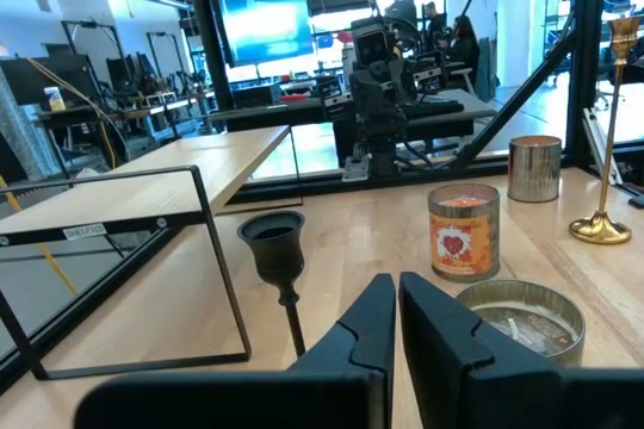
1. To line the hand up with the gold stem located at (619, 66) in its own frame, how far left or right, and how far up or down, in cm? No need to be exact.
27 cm to the right, 7 cm up
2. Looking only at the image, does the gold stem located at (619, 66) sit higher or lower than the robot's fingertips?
higher
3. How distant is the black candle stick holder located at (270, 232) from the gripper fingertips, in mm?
100 mm
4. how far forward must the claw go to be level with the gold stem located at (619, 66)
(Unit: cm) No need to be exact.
34 cm
